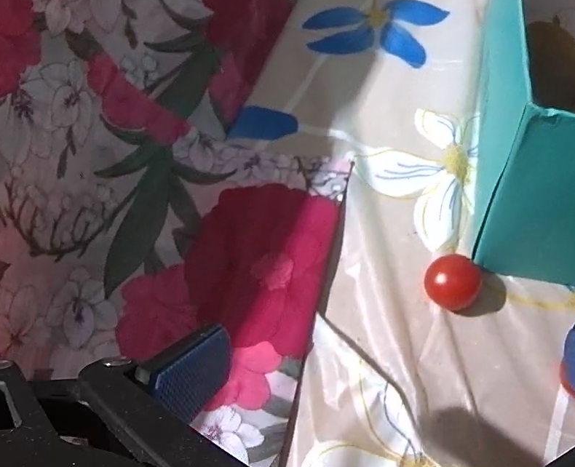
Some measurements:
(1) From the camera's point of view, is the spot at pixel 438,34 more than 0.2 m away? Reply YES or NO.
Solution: YES.
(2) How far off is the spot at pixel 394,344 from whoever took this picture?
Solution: 23.9 cm.
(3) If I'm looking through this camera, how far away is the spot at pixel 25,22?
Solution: 21.5 cm.
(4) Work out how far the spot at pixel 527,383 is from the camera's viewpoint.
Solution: 22.1 cm.
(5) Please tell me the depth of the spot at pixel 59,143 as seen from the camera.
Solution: 23.7 cm.
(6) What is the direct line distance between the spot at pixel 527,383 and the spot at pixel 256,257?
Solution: 14.2 cm.
